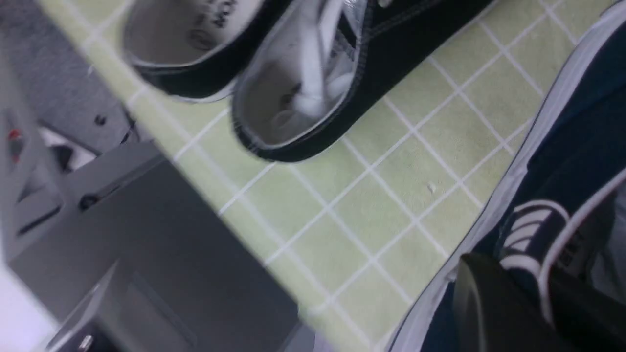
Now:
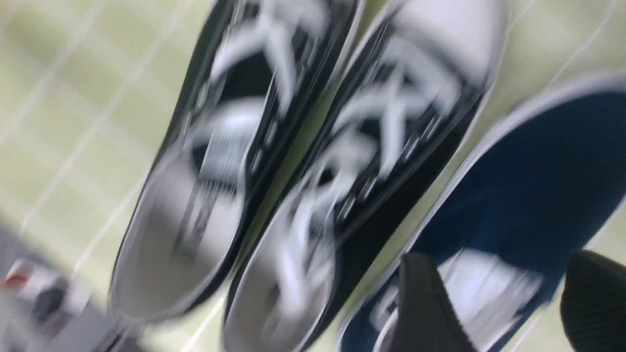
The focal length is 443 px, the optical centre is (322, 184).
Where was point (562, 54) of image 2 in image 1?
out of view
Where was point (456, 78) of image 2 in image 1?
out of view
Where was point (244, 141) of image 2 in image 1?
out of view
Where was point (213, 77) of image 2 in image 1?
out of view
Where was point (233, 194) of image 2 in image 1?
out of view
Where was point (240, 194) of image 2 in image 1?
out of view
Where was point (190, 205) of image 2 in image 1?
out of view
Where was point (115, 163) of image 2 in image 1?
out of view
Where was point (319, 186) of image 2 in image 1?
out of view
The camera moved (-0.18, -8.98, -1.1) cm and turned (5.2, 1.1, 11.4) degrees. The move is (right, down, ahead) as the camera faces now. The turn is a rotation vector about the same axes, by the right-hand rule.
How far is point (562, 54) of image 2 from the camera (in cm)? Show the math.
Same point in image 1: out of view, so can't triangulate
Depth by eye ≈ 31.8 cm
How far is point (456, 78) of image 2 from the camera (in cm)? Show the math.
Same point in image 1: out of view, so can't triangulate
Depth by eye ≈ 27.4 cm
